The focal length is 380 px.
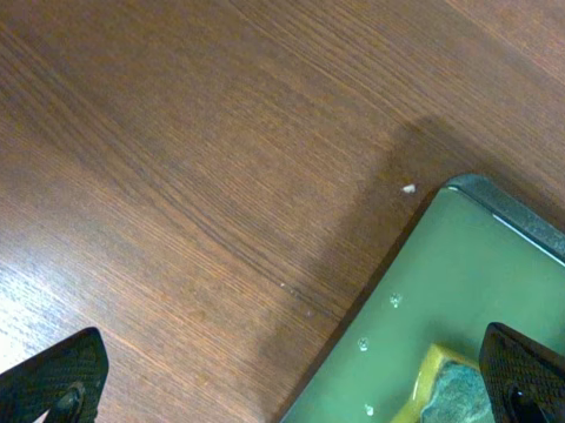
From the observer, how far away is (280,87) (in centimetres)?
30.8

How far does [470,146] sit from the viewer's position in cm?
30.6

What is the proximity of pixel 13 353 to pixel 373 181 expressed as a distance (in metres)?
0.319

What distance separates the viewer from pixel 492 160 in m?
0.305

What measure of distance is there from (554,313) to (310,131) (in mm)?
249

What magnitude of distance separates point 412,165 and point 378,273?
9.2cm

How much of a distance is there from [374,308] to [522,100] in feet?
0.688

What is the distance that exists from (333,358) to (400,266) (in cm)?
9.2

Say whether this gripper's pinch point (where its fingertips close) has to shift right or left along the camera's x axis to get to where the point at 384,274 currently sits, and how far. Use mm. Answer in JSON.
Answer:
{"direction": "right", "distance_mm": 79}

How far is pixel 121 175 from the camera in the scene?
1.013 ft

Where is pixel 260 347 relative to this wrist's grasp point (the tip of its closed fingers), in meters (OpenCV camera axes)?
(-0.020, 0.075, 0.211)

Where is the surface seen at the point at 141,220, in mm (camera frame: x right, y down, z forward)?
(-112, 7, 308)

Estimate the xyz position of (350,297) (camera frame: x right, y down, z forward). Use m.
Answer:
(0.055, 0.070, 0.306)

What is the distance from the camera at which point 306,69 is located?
308 mm

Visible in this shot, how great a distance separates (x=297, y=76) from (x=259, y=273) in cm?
16.1

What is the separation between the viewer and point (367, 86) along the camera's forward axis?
307 mm

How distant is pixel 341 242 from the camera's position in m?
0.306

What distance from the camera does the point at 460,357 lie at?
11.42 inches

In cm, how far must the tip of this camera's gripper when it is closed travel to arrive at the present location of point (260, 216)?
21.5

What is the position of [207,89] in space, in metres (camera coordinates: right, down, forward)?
(-0.060, -0.098, 0.309)

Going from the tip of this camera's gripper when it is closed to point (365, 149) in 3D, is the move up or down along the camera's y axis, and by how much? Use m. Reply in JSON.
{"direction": "up", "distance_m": 0.084}

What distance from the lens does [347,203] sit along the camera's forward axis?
30.6 cm
